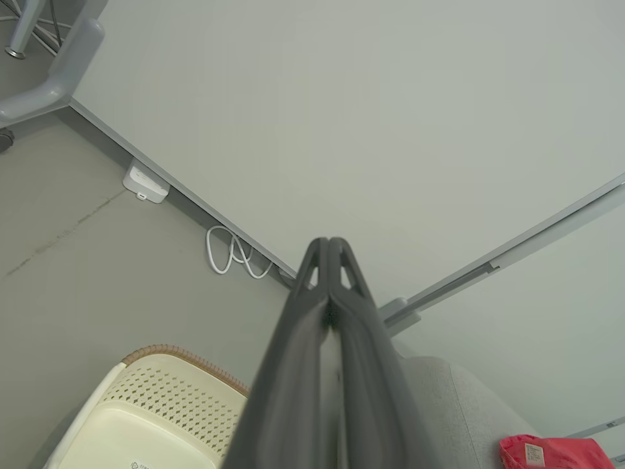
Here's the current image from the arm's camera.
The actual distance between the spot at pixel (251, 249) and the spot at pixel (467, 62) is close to 27.4 inches.
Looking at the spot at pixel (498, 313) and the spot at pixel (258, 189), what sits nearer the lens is the spot at pixel (258, 189).
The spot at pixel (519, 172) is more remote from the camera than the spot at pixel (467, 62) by 4.3 inches.
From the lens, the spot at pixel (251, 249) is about 36.7 inches away.
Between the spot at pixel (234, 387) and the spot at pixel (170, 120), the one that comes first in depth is the spot at pixel (234, 387).
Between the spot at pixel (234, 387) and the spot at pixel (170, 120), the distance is 21.1 inches.
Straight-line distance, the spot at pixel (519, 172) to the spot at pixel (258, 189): 23.5 inches.
